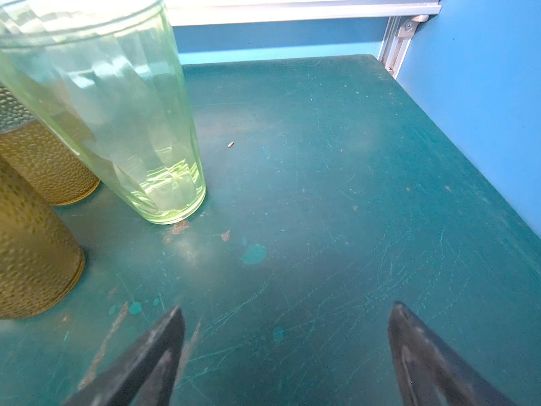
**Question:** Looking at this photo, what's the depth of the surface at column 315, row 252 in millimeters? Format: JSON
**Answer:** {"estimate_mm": 187}

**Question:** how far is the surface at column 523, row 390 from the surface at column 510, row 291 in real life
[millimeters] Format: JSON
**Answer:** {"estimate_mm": 60}

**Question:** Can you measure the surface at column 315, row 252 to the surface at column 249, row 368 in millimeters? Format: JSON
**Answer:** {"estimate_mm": 86}

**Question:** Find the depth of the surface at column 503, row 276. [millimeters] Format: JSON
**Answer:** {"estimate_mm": 173}

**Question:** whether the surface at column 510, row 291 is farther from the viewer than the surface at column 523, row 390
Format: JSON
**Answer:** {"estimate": true}

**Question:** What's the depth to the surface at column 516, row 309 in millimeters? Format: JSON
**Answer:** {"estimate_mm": 160}

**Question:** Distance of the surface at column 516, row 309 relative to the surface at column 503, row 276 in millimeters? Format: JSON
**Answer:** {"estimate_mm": 23}

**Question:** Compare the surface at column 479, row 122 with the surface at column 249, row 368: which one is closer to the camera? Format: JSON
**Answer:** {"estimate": "surface at column 249, row 368"}

